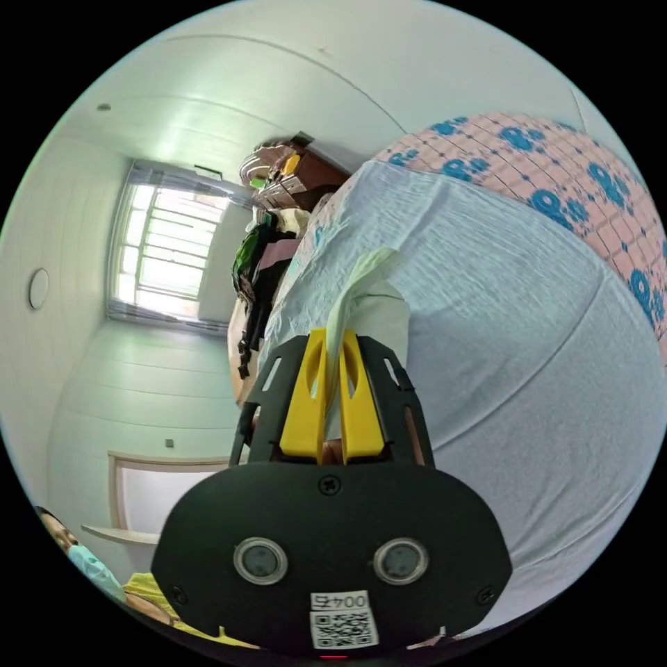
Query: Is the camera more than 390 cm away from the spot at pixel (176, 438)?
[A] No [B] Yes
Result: A
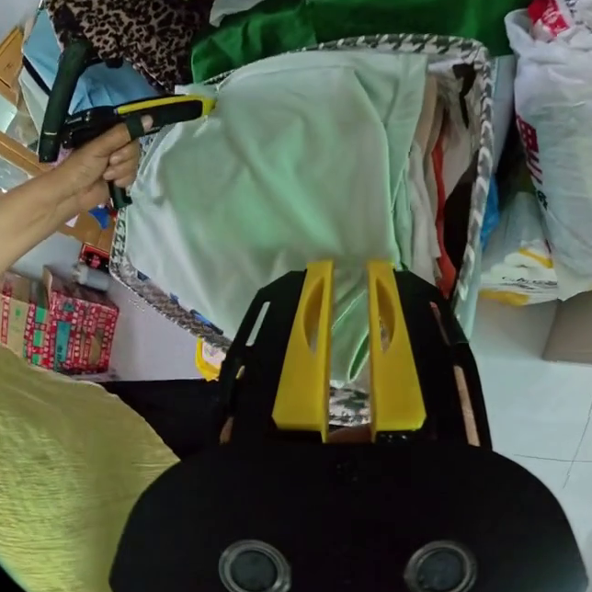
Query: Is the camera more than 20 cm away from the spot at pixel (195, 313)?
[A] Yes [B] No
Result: A
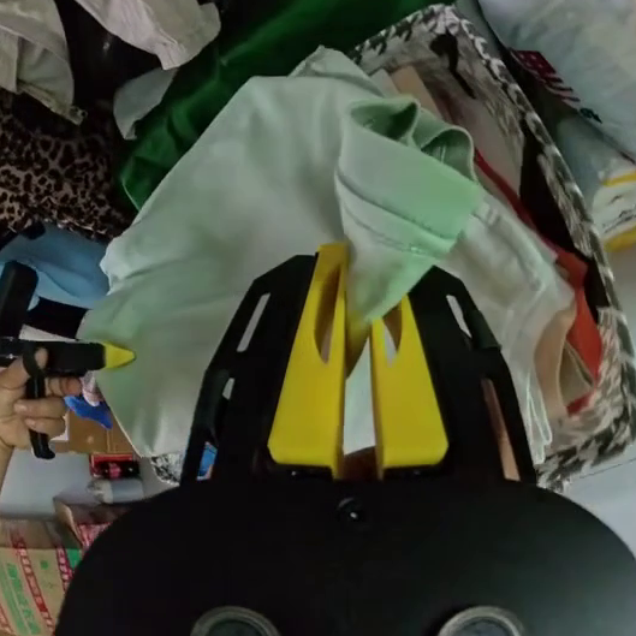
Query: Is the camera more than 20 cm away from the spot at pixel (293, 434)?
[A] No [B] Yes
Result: A
